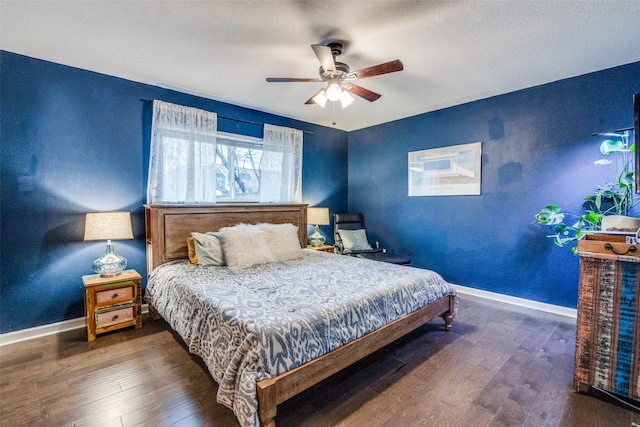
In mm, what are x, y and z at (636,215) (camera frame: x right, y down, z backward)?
(2992, 19, -2645)

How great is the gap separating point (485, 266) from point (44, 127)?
5199 millimetres

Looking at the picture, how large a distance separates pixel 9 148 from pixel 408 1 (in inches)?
140

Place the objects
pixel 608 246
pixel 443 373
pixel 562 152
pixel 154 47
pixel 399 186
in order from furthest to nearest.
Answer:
pixel 399 186
pixel 562 152
pixel 154 47
pixel 443 373
pixel 608 246

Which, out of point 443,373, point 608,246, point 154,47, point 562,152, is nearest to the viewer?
point 608,246

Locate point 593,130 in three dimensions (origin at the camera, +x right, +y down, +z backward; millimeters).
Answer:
(2881, -874, -2947)

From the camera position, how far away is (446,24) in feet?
7.07

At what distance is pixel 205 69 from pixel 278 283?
232cm

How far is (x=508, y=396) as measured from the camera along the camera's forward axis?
185 centimetres

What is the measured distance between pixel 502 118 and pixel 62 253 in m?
5.19

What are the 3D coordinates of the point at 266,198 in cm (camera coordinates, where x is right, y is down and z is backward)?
(-80, -23, -420)

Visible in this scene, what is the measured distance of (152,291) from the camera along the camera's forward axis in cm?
285

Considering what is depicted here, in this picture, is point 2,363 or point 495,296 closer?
point 2,363

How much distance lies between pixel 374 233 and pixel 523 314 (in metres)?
2.45

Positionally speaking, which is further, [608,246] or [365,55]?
[365,55]

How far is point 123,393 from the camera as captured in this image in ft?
6.13

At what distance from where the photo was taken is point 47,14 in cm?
204

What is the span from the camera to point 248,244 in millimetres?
3023

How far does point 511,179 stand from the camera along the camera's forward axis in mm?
3504

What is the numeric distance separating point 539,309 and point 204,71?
464 centimetres

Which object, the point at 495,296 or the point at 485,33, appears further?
the point at 495,296

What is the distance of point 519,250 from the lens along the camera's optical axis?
136 inches

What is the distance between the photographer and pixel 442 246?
4176mm
